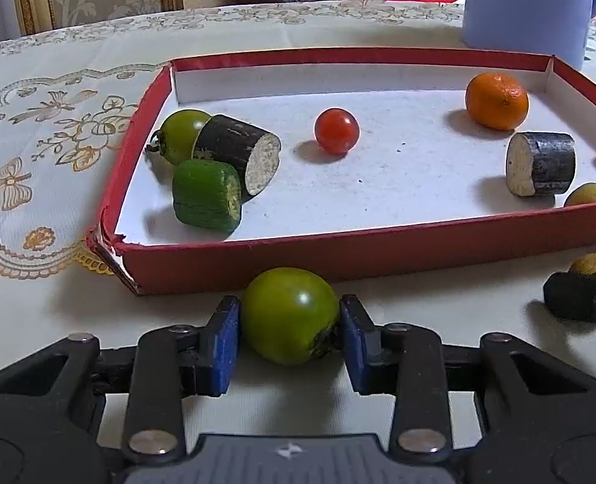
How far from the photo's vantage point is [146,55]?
1.382 feet

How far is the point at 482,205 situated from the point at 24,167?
11.16 inches

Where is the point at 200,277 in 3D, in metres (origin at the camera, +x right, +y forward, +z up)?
(-0.038, 0.175, -0.014)

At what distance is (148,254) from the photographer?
16.0cm

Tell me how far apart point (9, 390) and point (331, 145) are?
21.7cm

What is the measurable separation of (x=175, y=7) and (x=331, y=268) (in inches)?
40.97

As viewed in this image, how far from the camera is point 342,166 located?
25.7 cm

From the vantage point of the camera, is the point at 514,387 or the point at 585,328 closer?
the point at 514,387

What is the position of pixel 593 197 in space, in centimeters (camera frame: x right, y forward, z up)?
(14.8, 19.4, 1.9)

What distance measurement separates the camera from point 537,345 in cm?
16.2

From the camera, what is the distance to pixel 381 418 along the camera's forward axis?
144mm

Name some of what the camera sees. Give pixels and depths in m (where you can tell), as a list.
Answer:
- cloth (293, 412): 0.146 m
- yellowish fruit (588, 196)
- mandarin (497, 100): 0.271 m
- green tomato (183, 136): 0.231 m
- red cherry tomato (337, 131): 0.255 m

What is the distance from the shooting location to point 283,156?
265mm

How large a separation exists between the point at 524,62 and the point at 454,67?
6.8 cm

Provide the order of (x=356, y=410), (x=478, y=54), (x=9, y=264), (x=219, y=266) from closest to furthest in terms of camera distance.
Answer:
(x=356, y=410) → (x=219, y=266) → (x=9, y=264) → (x=478, y=54)

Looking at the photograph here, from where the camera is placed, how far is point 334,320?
0.477 ft

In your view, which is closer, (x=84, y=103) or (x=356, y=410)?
(x=356, y=410)

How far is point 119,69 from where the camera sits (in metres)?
0.394
